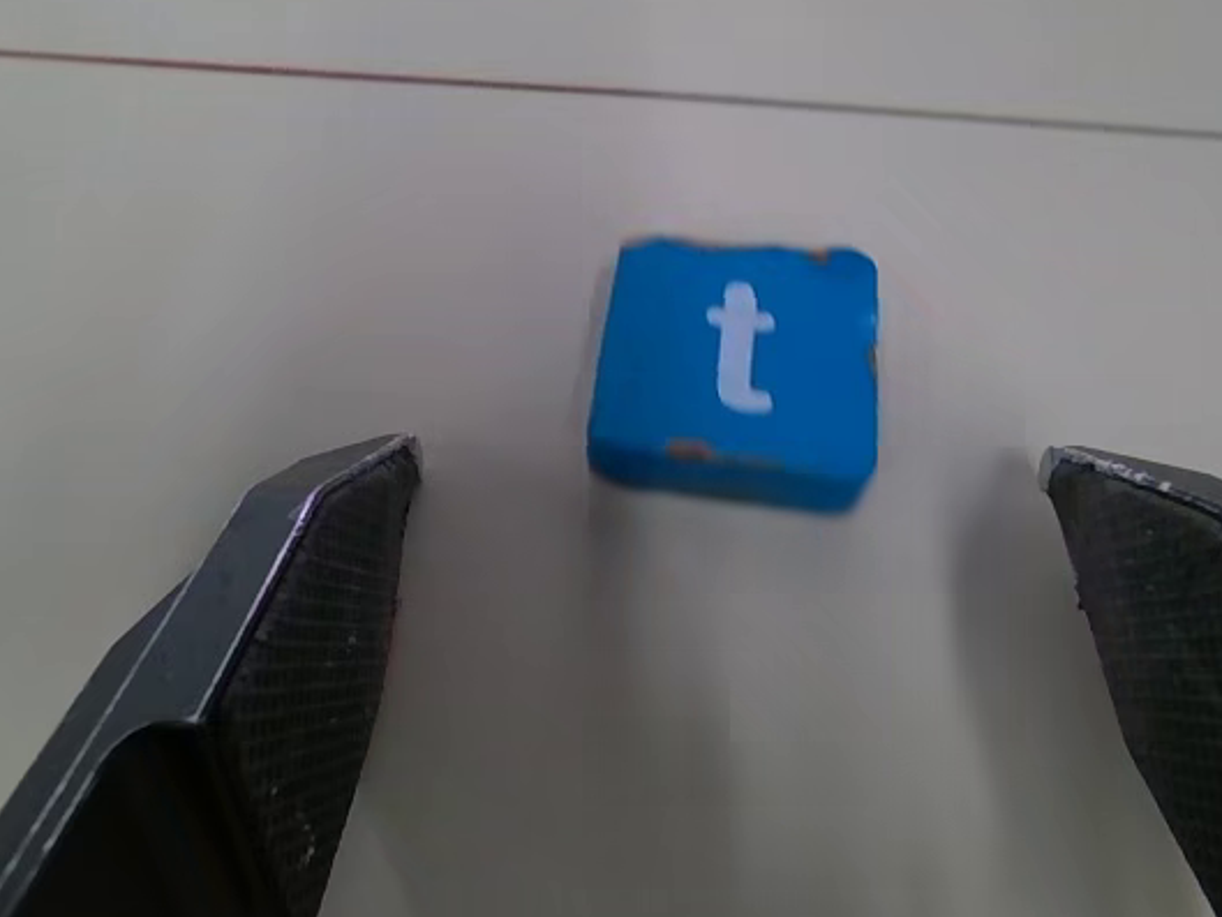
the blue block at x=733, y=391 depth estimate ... 100mm
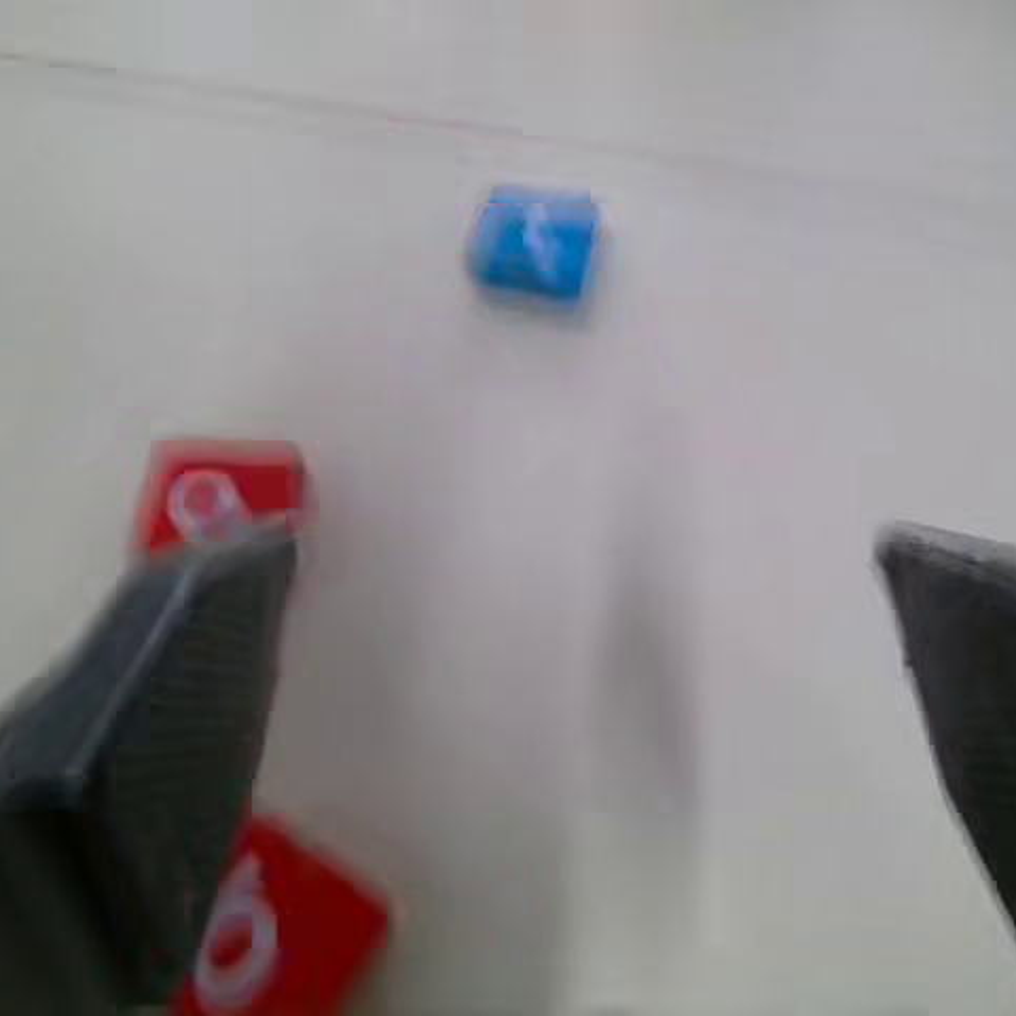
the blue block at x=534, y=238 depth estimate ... 210mm
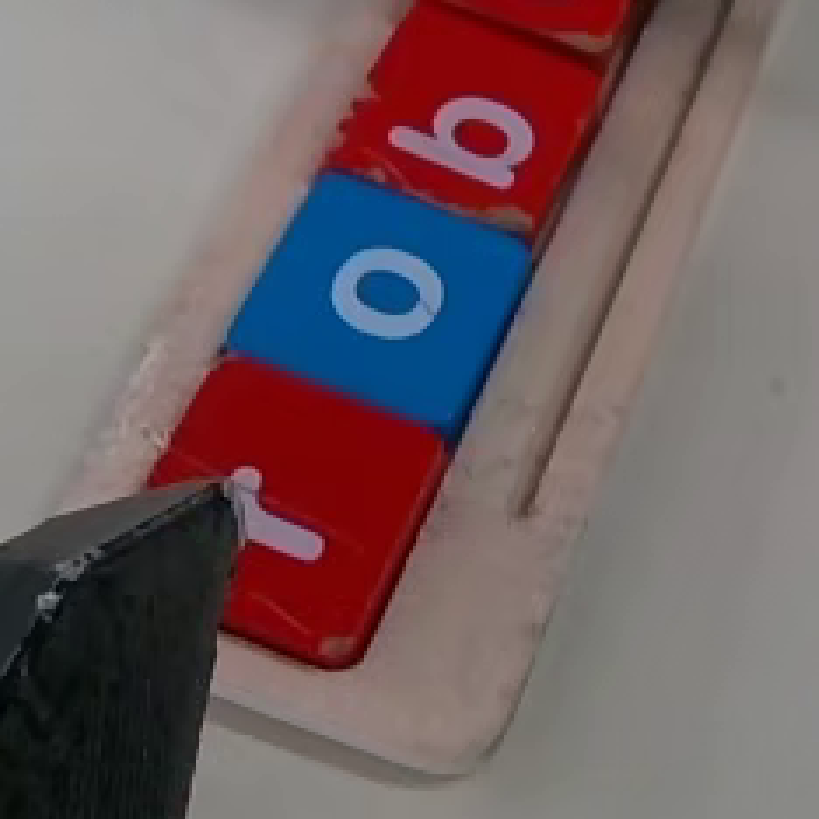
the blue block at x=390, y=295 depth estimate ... 179mm
